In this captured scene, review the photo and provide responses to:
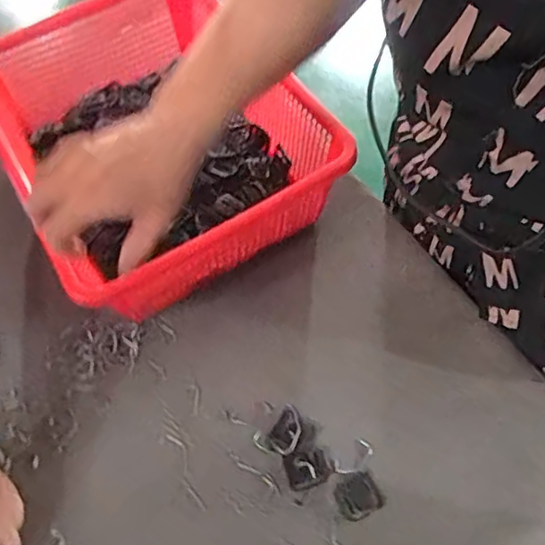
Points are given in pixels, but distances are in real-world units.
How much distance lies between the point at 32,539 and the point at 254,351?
0.775ft

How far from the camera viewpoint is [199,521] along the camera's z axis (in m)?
0.455

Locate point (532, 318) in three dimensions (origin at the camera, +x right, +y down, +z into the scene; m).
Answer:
(0.212, 0.037, 0.461)

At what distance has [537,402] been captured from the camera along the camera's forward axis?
0.492 m

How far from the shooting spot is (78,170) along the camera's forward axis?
0.384 metres

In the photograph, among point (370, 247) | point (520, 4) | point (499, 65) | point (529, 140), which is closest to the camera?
point (520, 4)

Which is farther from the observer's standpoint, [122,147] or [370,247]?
[370,247]

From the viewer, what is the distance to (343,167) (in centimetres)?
49.1

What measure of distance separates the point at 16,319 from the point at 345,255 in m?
0.332

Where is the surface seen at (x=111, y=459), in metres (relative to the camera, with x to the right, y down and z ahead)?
(-0.138, 0.161, 0.486)

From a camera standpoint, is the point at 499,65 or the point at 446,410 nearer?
the point at 499,65

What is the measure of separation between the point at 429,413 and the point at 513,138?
0.291 metres

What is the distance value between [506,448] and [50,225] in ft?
1.325

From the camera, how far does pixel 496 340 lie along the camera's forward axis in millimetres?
523

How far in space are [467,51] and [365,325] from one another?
12.72 inches

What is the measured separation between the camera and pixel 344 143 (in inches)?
19.29

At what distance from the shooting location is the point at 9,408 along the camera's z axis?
0.510 m

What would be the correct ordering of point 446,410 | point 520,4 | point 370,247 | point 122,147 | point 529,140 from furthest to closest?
point 370,247 → point 446,410 → point 122,147 → point 529,140 → point 520,4

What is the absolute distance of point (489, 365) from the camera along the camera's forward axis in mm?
518

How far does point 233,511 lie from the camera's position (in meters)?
0.457

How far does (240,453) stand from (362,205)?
0.283 m

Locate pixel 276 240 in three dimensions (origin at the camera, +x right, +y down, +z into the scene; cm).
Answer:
(0.4, -3.2, 56.6)

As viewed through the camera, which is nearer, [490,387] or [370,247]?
[490,387]
